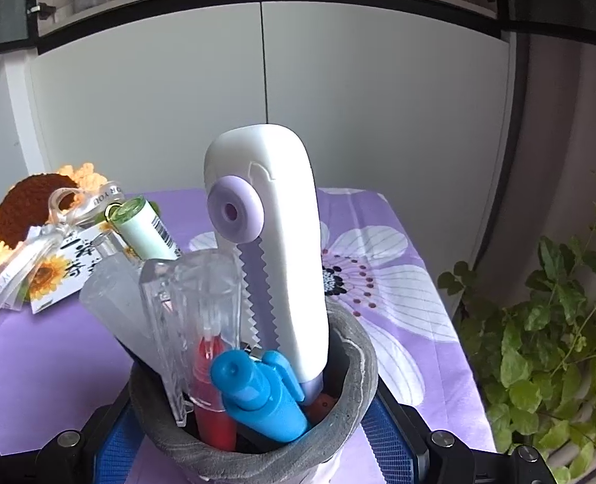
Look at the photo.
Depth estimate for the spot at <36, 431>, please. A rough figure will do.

Estimated at 5 inches.

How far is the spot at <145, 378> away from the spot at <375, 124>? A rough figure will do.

Around 25 inches.

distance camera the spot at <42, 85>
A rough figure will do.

19 inches from the camera.

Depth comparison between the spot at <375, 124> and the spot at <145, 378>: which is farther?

That's the spot at <375, 124>.

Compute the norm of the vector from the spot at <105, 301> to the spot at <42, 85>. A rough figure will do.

Roughly 30 inches in a straight line.

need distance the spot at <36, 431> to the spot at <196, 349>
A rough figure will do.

About 7 inches.

